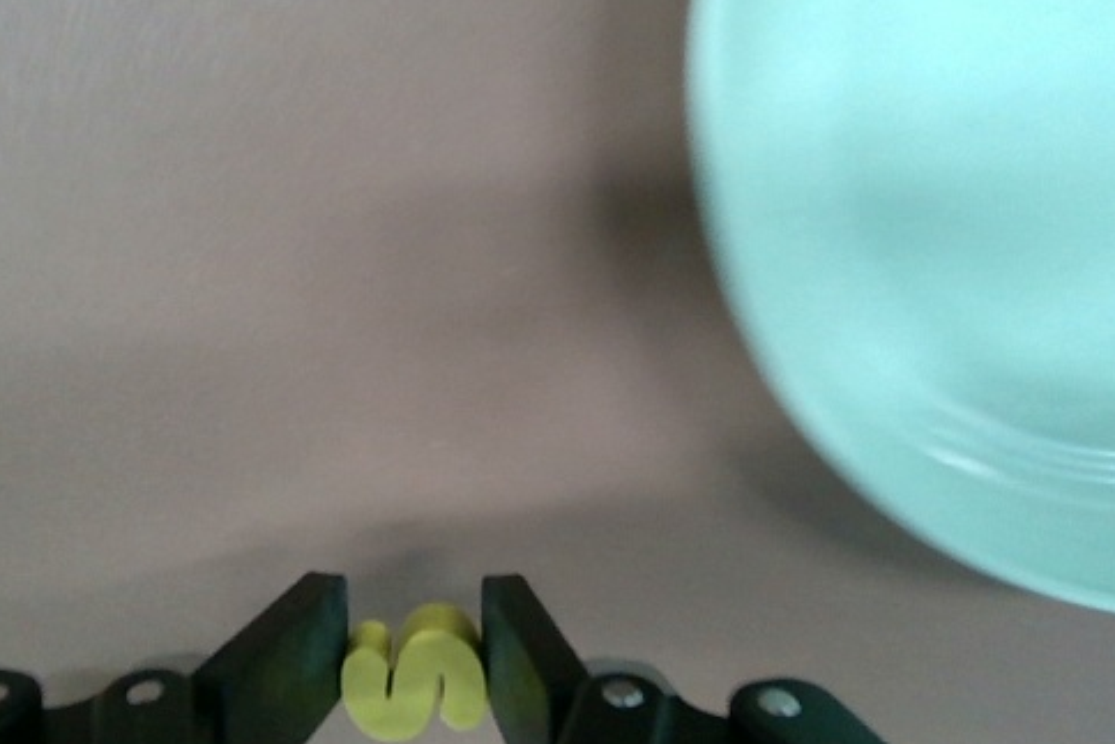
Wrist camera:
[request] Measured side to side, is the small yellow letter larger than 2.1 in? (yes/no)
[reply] No
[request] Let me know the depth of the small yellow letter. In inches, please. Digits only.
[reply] 5.7
